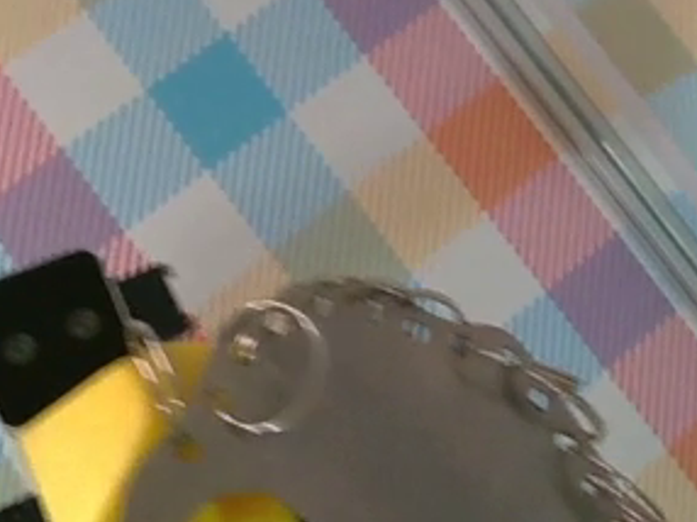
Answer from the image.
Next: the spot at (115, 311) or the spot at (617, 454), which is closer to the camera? spot at (115, 311)
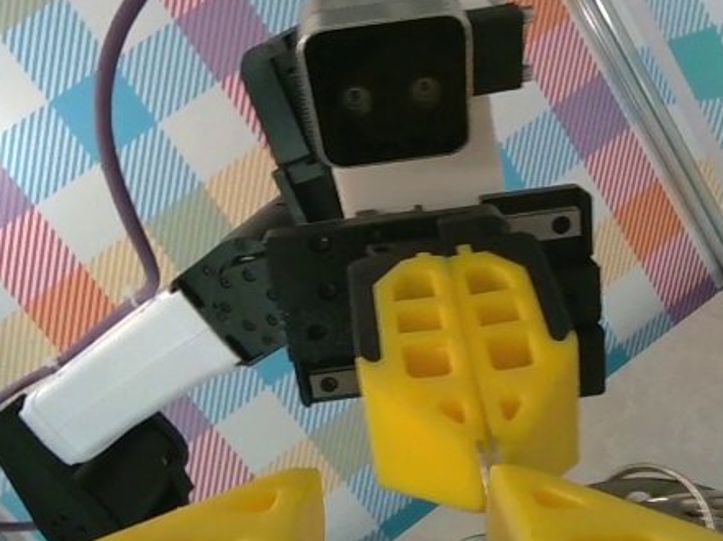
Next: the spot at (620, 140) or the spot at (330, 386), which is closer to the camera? spot at (330, 386)
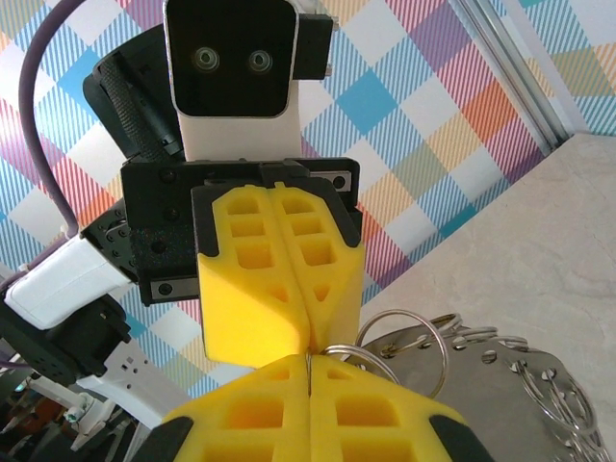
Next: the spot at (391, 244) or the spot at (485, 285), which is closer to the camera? spot at (485, 285)
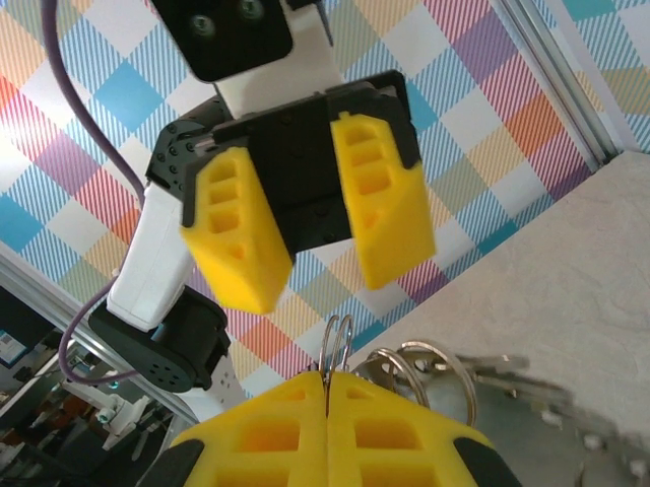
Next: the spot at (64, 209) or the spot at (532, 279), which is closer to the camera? spot at (532, 279)
